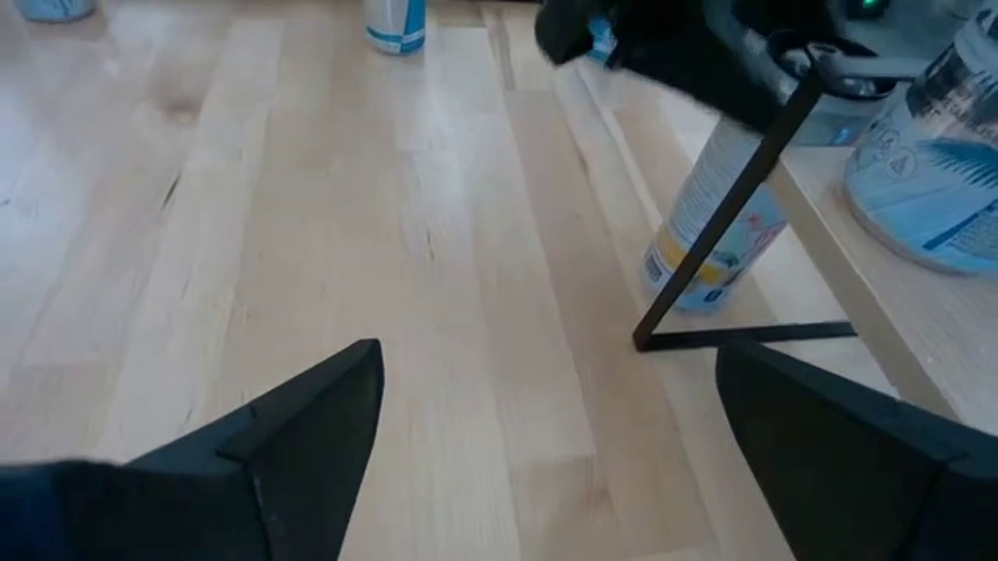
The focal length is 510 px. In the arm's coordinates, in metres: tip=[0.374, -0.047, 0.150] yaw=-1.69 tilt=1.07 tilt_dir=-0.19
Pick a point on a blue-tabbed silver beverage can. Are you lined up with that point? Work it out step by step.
Blue-tabbed silver beverage can: at (407, 24)
Going straight down, the gripper lands at: (478, 541)
Offset right in the image ≈ -0.074 m
Offset up in the image ≈ 0.389 m
Image right, in the arm's axes = (cos(yaw), sin(yaw)) = (cos(-1.69), sin(-1.69)) = (-0.119, -0.993)
Image up, in the arm's axes = (-sin(yaw), cos(yaw)) = (0.993, -0.119)
Move = offset right × image right + offset up × image up = -0.074 × (-0.119, -0.993) + 0.389 × (0.993, -0.119) = (0.395, 0.027) m
Target = tip + move = (0.374, -0.047) + (0.395, 0.027) = (0.769, -0.020) m
Distance to move = √(0.395² + 0.027²) = 0.396 m
Lined up (within 0.02 m)? 0.396 ≥ 0.02, so no
